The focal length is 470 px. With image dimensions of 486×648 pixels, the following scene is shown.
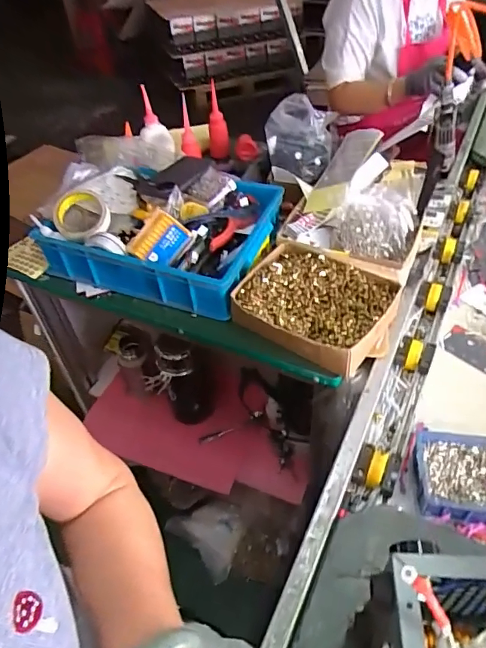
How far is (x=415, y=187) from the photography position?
34.32 inches

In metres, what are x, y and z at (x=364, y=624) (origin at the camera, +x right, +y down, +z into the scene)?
(0.108, 0.267, 0.416)

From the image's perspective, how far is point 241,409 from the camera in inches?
40.05

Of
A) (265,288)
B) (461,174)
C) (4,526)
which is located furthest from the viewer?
(461,174)

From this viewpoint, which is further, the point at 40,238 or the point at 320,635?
the point at 40,238

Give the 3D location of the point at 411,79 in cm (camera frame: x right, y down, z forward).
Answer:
(41.7, -60.3, 115.8)

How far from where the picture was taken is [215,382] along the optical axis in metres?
1.028

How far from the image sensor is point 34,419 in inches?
12.09

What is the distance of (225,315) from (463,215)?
0.607 metres

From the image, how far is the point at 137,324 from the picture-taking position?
1.222 m

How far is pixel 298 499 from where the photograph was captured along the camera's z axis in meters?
0.947

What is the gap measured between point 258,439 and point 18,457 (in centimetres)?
78.5

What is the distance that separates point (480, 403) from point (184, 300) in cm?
48.2

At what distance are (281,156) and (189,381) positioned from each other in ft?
1.707

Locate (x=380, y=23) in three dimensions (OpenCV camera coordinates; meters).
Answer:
(0.372, -0.810, 1.261)

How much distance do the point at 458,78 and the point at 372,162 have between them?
416mm

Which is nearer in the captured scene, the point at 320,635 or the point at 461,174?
the point at 320,635

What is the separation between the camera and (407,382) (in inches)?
27.68

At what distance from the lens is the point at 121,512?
397 mm

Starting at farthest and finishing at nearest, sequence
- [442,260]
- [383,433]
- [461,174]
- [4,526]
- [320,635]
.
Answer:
1. [461,174]
2. [442,260]
3. [383,433]
4. [320,635]
5. [4,526]

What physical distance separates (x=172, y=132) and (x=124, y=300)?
1.937 ft

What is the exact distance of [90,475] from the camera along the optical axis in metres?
0.391

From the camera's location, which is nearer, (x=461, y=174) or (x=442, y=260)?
(x=442, y=260)
